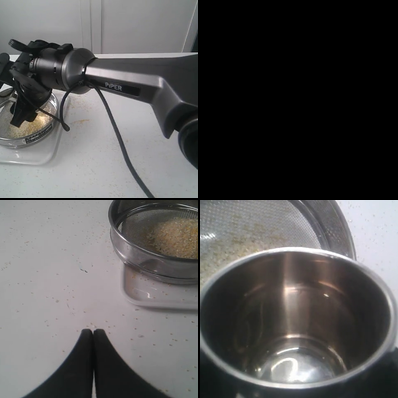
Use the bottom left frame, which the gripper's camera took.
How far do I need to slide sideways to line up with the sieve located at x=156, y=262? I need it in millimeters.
Right 81 millimeters.
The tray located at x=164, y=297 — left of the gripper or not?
Nope.
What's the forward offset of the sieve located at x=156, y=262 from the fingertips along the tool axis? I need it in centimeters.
14.6 centimeters.
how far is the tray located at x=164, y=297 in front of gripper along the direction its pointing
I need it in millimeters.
152 millimeters.
